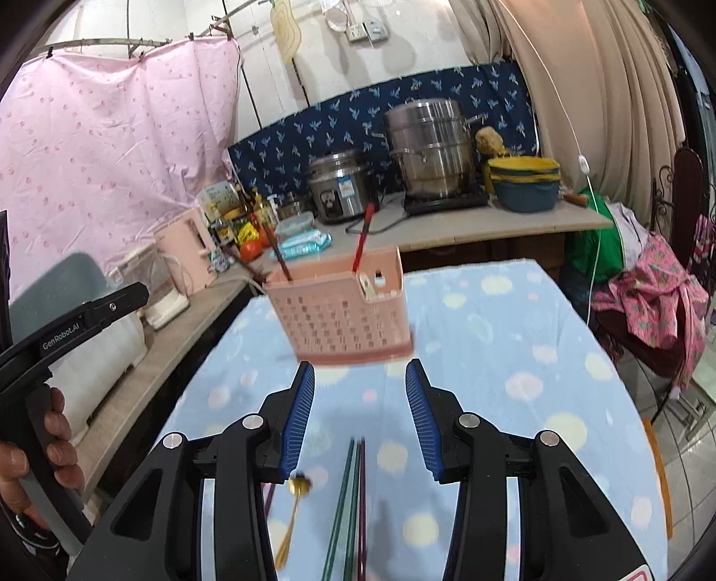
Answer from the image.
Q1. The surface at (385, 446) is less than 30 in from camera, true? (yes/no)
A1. yes

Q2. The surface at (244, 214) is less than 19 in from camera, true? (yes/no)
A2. no

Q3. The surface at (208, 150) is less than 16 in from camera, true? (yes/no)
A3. no

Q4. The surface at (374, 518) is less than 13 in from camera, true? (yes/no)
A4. yes

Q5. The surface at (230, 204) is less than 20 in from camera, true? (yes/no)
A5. no

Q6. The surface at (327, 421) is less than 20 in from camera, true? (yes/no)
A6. yes

